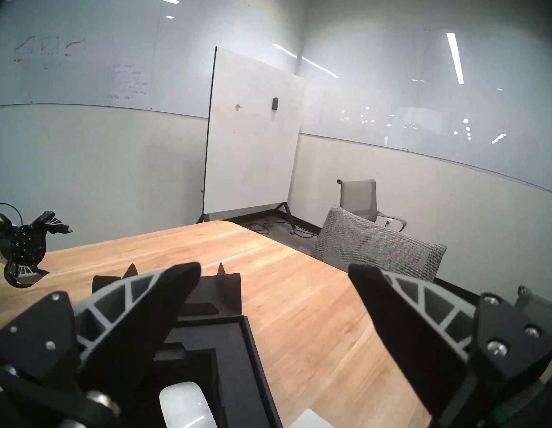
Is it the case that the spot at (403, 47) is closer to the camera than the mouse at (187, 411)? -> no
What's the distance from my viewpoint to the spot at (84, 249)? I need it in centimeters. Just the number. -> 67.0
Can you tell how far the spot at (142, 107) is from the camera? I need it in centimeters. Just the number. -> 168.9
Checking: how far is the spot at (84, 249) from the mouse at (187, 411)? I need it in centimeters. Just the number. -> 67.7
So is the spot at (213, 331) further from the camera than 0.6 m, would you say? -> no
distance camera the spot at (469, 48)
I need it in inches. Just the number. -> 60.7
